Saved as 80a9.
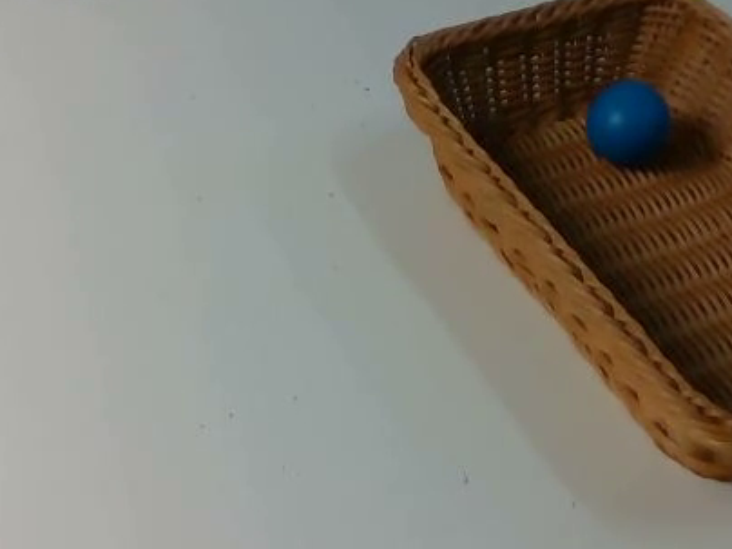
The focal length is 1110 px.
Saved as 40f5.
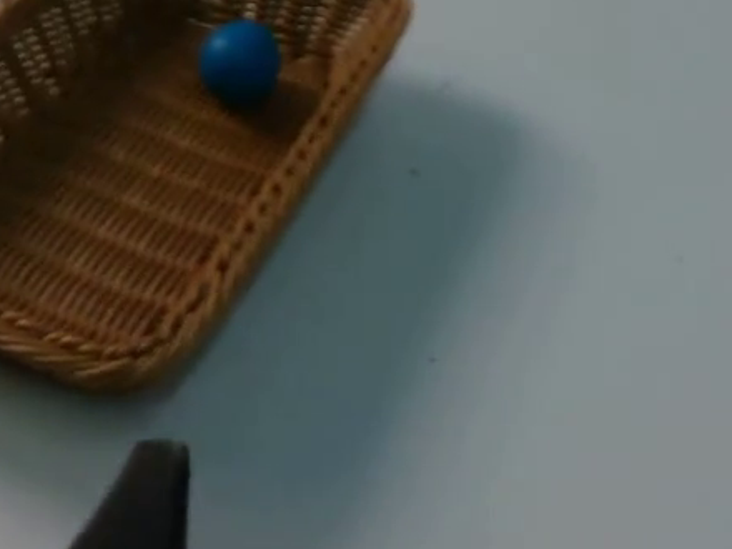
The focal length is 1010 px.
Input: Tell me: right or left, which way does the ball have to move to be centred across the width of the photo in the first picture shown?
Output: left
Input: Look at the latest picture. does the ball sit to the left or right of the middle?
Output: left
